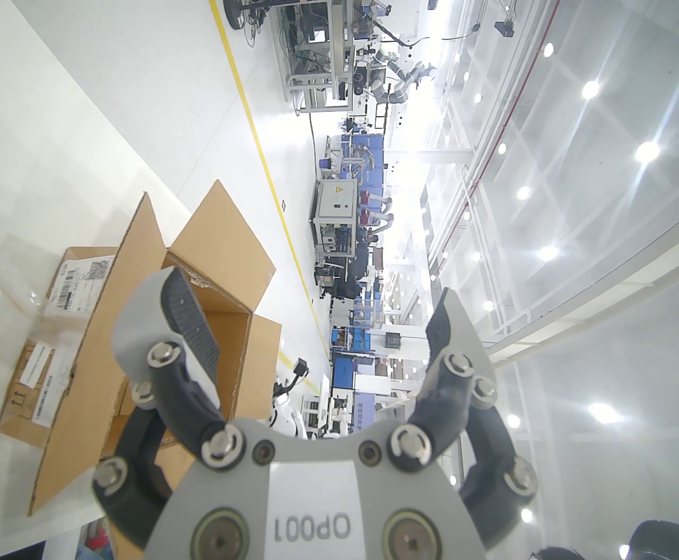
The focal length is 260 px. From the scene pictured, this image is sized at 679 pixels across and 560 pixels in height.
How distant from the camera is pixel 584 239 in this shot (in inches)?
140.28

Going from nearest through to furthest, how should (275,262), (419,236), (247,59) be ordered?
(247,59) → (275,262) → (419,236)

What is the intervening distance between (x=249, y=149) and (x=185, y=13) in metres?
1.042

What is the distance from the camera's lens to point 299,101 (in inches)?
141.37

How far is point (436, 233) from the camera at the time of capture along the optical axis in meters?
7.393

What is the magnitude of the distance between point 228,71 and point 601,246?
498.9cm

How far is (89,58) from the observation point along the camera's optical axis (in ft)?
2.866

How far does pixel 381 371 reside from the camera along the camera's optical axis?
7.638 metres

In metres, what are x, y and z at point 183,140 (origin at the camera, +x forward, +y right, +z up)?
(1.475, -0.828, 0.806)

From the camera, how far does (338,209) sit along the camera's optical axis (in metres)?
5.035

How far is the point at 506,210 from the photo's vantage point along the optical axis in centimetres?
534.7

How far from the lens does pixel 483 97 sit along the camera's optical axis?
570.7 centimetres

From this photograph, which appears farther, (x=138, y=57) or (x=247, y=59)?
(x=247, y=59)

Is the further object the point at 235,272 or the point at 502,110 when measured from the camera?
the point at 502,110

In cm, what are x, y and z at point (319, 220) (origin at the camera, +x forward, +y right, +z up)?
(500.1, -6.2, 107.6)

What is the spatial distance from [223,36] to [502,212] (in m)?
5.974

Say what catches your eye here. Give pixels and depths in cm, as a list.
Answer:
- barcode label (80, 280): 32.7 cm

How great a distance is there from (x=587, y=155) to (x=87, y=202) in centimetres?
556.6
